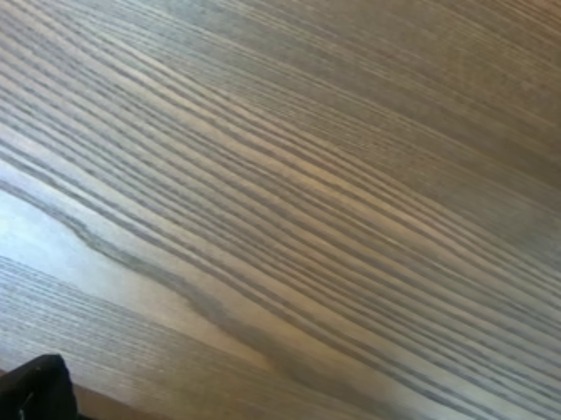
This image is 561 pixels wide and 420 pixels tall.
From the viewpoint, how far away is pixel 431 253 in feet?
1.10

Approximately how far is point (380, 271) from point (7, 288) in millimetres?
235

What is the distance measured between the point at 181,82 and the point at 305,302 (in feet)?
0.51

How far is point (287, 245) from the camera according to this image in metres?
0.34

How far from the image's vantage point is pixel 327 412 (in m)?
0.37

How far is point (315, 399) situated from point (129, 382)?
0.402ft

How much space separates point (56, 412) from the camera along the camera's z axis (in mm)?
96

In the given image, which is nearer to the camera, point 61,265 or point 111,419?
point 61,265

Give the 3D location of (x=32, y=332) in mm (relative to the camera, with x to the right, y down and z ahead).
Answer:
(-157, 78, 366)

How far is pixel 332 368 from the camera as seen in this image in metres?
0.36

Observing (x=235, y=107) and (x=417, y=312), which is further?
(x=417, y=312)

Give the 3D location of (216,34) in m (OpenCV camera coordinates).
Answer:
(-0.036, -0.101, 0.314)

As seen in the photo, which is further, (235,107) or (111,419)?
(111,419)

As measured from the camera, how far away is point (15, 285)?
14.15 inches

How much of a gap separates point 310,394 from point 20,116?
24.9 centimetres

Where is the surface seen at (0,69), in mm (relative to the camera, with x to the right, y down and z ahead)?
(-160, -81, 327)

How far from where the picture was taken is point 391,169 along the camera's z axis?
1.066 feet

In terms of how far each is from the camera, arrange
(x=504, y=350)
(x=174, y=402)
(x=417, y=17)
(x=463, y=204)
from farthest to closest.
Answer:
(x=174, y=402) > (x=504, y=350) > (x=463, y=204) > (x=417, y=17)

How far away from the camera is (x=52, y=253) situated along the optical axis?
35.3 cm

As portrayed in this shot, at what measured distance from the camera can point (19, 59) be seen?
32.5cm

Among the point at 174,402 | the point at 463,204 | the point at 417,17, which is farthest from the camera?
the point at 174,402

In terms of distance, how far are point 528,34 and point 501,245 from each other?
0.13 meters

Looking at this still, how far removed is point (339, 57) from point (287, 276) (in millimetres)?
138
